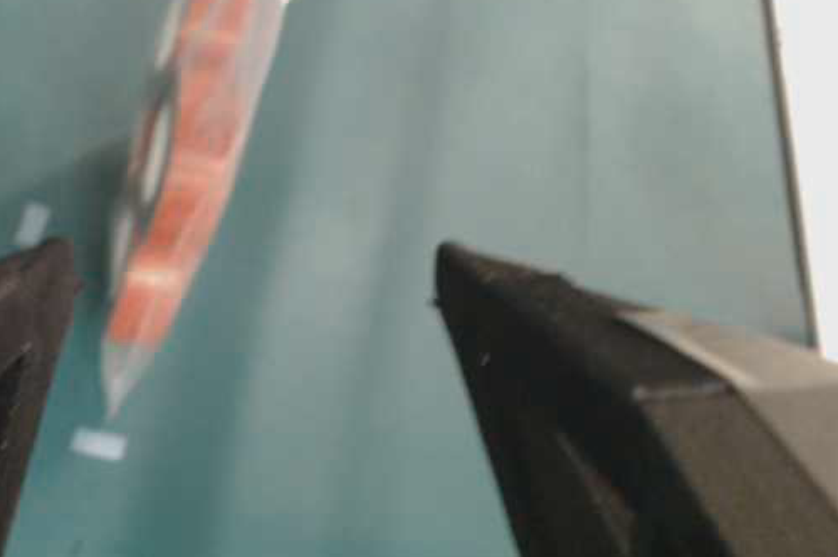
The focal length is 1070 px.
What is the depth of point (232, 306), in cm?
42.7
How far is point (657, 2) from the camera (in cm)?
64.3
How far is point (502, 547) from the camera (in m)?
0.41
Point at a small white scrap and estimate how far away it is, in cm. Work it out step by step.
Position in the image: (104, 445)
Opposite edges: (73, 439), (124, 449)
Size in pixels = sqrt((124 - 73)**2 + (449 - 439)**2) = 52 px
Real size ~ 1.8 cm
Depth = focal length * real size / size in pixels = 1070 * 1.8 / 52 = 37.0 cm
